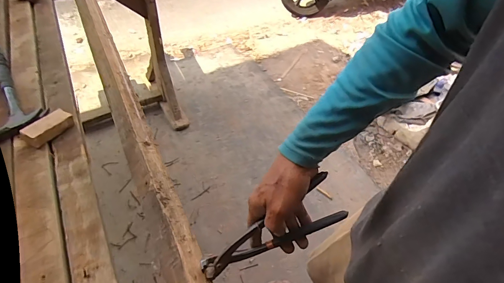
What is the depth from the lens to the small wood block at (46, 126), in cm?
62.8
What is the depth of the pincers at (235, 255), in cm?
44.7
